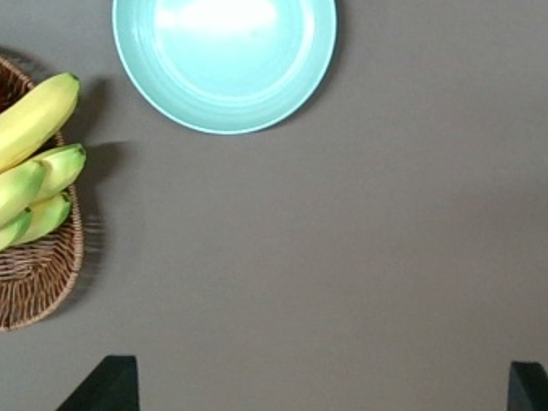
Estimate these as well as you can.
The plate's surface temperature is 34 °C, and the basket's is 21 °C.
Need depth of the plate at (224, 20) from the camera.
56.8 cm
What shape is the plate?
Round
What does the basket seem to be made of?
Woven wicker
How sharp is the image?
Slightly soft and grainy
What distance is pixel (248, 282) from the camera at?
63.8 cm
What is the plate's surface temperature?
The plate's surface temperature is 34 °C.
